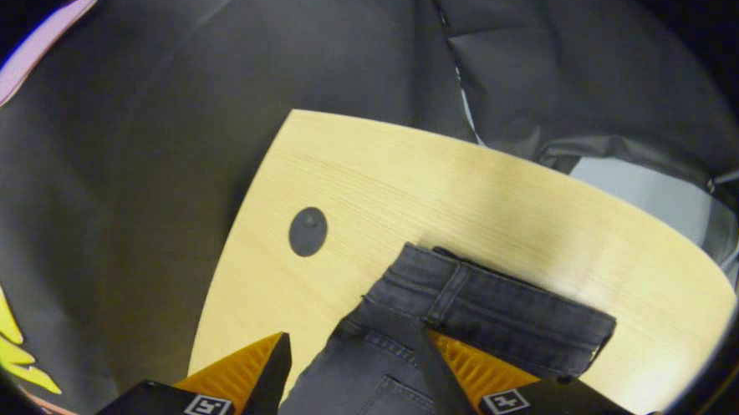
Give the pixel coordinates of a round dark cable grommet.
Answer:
[307,231]

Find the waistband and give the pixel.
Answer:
[507, 308]

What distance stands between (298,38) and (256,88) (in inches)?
3.68

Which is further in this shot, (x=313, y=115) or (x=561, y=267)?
(x=313, y=115)

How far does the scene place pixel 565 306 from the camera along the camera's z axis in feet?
0.406

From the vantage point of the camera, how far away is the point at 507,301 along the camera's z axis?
0.146m

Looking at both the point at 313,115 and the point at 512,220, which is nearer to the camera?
the point at 512,220

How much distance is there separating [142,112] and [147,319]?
31.2 cm

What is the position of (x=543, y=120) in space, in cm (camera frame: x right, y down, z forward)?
(52.1, -30.4, 63.5)

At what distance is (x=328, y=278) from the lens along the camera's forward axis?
9.20 inches

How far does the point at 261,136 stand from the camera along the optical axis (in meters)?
0.320

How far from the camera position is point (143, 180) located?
0.678 feet

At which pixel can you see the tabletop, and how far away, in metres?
[481, 188], 0.188 metres

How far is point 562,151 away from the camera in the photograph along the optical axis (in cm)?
71.7

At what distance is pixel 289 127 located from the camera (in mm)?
334

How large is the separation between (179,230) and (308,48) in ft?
1.019

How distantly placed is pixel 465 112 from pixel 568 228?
62.7 centimetres

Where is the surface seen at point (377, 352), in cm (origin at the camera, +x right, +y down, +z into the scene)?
(0.8, 12.3, 17.4)

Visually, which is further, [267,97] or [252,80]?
[267,97]

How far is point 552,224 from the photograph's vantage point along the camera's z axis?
15.4cm
